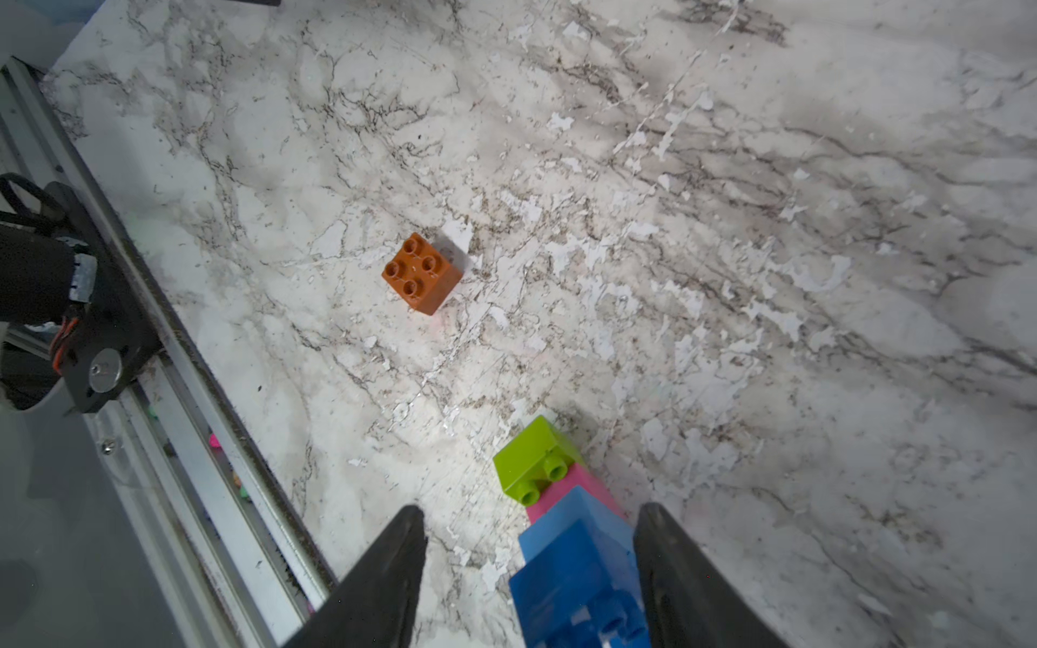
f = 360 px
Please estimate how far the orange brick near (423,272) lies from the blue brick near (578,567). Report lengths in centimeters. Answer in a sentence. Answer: The distance of the orange brick near (423,272) from the blue brick near (578,567) is about 15.3 centimeters.
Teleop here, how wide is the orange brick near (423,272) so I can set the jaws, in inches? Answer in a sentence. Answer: The real width of the orange brick near (423,272) is roughly 1.4 inches.
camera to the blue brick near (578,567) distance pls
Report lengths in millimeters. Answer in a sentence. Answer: From the viewpoint of this photo, the blue brick near (578,567) is 110 millimeters away.
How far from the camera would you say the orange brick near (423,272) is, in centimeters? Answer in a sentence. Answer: The range from the camera to the orange brick near (423,272) is 20.6 centimeters.
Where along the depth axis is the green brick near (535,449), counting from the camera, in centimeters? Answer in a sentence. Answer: The camera sees the green brick near (535,449) at a depth of 16.2 centimeters.
